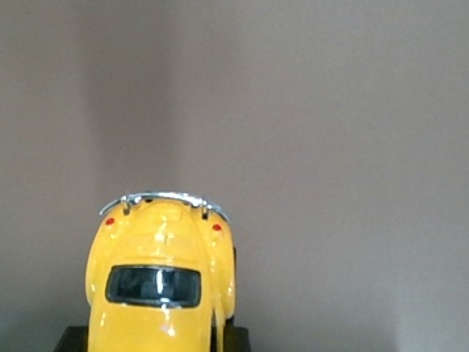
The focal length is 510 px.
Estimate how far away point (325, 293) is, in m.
0.30
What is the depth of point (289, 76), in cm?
28.9
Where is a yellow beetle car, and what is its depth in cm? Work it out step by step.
Location: (160, 263)
Opposite edges: (88, 338), (222, 340)
Apparent span = √((222 - 88)² + (340 - 338)²) = 134 px
Physical span ≈ 3.9 cm
Distance = focal length · physical span / apparent span = 510 · 3.9 / 134 = 14.8 cm
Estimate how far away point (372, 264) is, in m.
0.30
